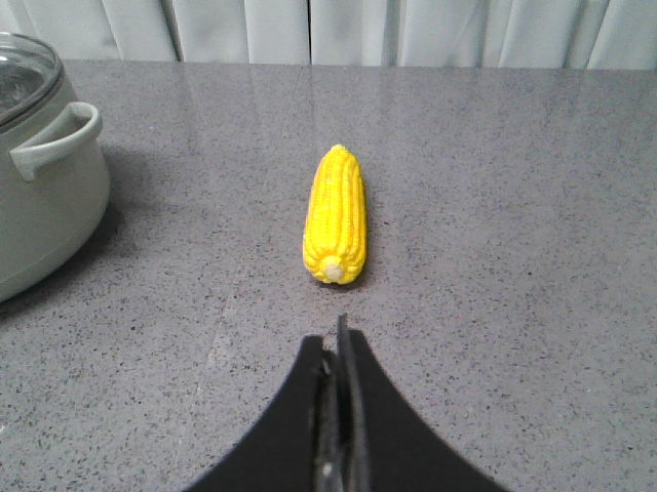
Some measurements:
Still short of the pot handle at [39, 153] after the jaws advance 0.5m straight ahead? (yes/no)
No
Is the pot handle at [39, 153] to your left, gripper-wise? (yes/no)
Yes
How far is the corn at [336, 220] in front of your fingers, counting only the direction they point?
10.6in
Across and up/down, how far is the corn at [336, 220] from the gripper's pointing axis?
Right: 0.1in and down: 2.2in
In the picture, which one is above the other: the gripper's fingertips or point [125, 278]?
Point [125, 278]
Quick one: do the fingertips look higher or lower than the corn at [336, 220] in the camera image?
Lower
